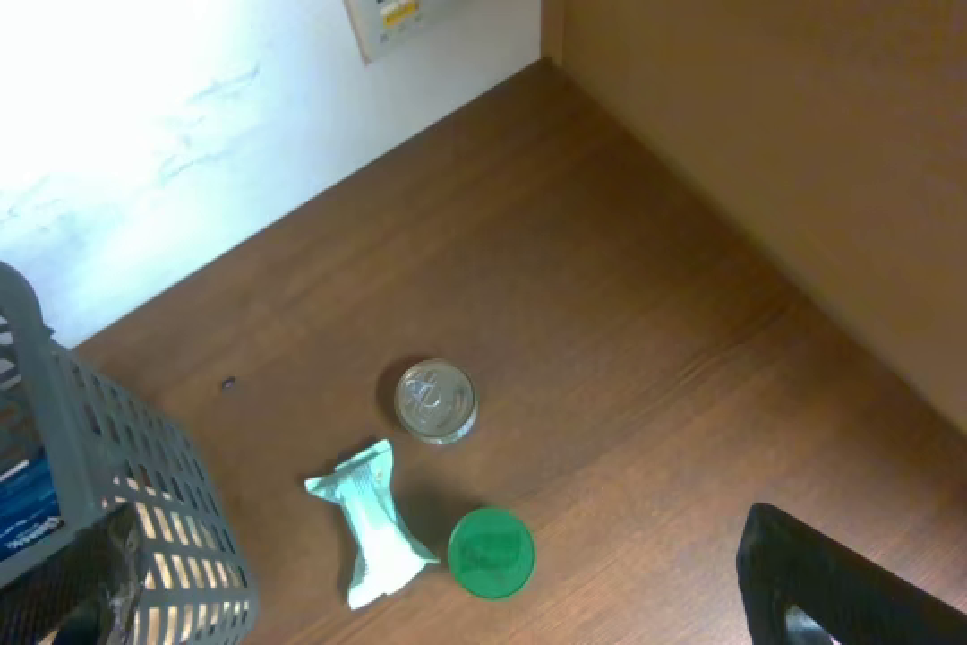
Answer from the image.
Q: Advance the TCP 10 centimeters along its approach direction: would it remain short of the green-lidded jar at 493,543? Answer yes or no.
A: Yes
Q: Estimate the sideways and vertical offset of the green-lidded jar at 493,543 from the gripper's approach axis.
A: Right: 3.4 centimeters; down: 26.2 centimeters
